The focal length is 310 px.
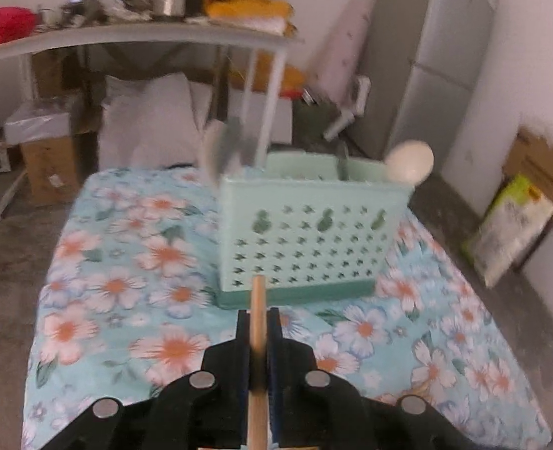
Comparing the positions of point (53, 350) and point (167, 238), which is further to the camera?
point (167, 238)

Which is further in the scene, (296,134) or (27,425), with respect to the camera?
(296,134)

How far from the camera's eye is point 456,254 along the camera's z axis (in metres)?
1.37

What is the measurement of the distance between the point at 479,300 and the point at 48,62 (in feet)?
6.11

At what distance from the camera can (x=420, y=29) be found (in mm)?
1364

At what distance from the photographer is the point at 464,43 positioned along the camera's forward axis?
1.41 m

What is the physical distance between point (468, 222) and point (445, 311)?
1670 millimetres

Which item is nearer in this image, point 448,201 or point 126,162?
point 126,162

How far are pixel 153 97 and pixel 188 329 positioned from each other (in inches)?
48.72

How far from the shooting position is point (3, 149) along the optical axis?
3.437ft

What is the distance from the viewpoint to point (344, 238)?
0.29 m

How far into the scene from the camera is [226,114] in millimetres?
1588

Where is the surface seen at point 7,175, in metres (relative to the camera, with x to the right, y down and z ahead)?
(-1.344, -0.281, 1.101)

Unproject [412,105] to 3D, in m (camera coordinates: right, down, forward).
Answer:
(0.832, -0.732, 1.645)

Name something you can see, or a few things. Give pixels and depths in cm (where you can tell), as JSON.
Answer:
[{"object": "single wooden chopstick", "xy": [259, 390], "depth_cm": 8.6}, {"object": "cardboard box", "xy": [548, 172]}, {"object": "white table", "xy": [122, 35], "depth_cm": 63.7}, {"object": "grey fridge", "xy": [428, 54], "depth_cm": 144.0}, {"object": "white spoon", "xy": [410, 162], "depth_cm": 27.3}, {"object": "mint-green utensil caddy", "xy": [308, 240], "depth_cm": 27.5}]

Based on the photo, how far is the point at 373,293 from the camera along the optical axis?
1.119ft

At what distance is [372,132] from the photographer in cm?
193.4

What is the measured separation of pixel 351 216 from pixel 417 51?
1.70m
